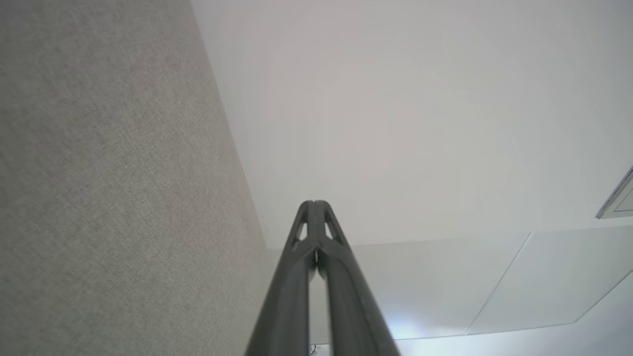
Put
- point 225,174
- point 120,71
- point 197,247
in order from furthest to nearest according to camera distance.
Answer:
point 225,174 → point 197,247 → point 120,71

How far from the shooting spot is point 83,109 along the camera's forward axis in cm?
14.8

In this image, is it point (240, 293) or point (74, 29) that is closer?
point (74, 29)

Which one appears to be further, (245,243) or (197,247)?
(245,243)

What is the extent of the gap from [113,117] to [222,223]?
196 millimetres

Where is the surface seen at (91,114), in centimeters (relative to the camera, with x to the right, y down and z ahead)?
(-14.6, -3.6, 15.3)

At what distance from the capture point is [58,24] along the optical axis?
0.439ft

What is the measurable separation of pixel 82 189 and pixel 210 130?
190 mm

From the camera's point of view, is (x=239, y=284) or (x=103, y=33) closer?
(x=103, y=33)

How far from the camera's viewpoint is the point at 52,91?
129mm

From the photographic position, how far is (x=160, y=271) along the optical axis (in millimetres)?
203

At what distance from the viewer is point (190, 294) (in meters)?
0.24

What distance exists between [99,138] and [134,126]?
0.112 feet

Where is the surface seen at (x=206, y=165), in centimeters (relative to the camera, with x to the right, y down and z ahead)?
(-13.6, -0.5, 30.2)

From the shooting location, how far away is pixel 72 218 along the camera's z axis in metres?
0.14

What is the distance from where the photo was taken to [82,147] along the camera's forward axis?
0.477 feet

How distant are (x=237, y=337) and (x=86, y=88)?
35.8cm

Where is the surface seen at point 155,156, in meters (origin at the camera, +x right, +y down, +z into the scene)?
(-0.140, -0.011, 0.209)

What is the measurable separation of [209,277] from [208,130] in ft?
0.59

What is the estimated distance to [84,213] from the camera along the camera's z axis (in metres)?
0.14

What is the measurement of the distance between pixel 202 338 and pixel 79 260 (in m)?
0.18

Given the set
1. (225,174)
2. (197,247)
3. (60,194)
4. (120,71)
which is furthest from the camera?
(225,174)

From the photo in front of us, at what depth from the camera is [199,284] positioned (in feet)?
0.85
